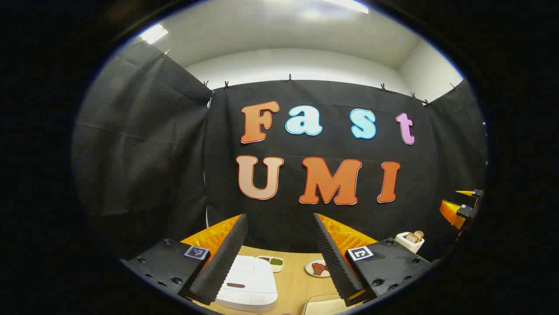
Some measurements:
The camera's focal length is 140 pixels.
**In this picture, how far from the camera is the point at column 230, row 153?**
95.7 cm or so.

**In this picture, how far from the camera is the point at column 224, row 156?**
97.6 cm or so.

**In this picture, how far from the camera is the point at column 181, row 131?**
74.3 cm or so.

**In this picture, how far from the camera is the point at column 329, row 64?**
99.9 cm or so.

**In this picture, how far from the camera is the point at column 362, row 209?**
67.0 cm or so.

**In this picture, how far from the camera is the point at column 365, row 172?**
69.7 cm or so.

